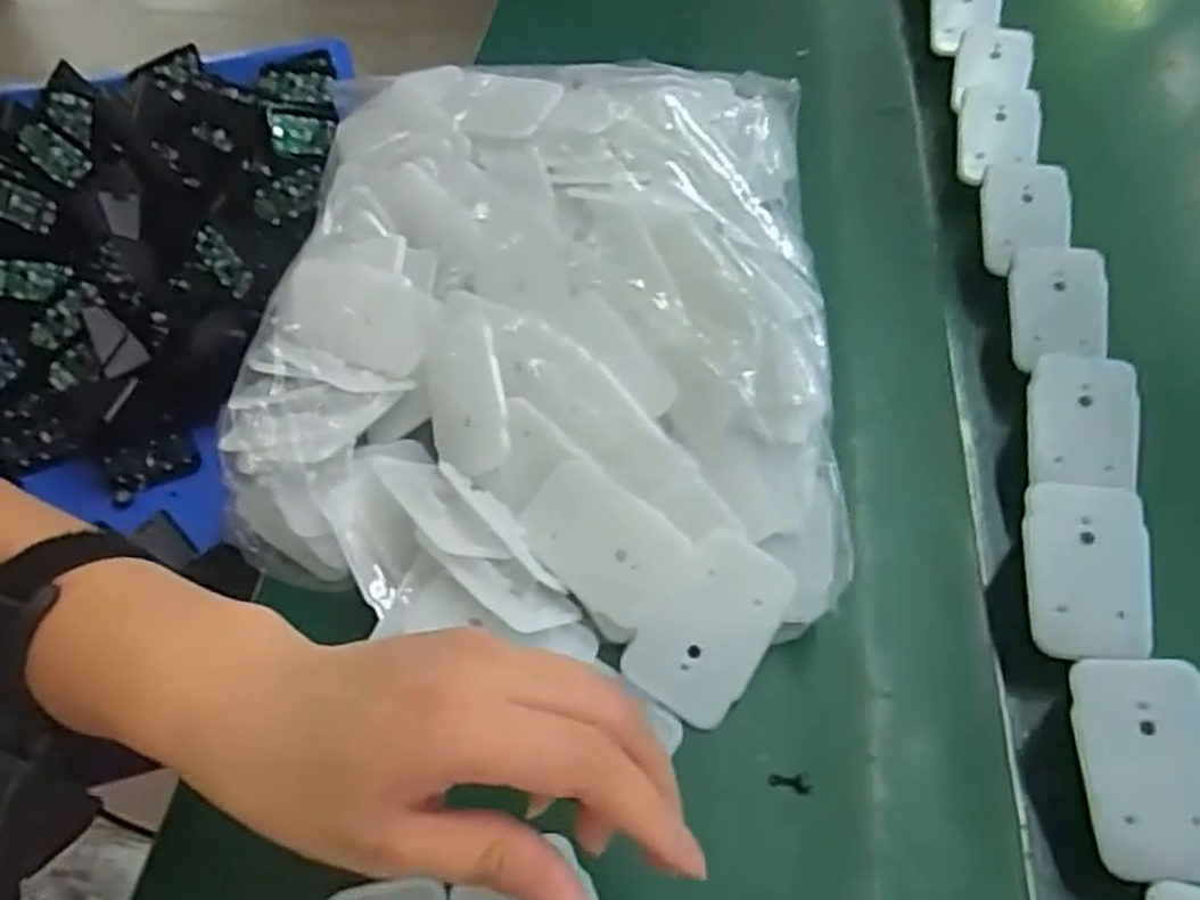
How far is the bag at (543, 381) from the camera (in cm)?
42.4
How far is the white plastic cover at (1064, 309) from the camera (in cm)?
42.2
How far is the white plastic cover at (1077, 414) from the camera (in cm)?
37.8
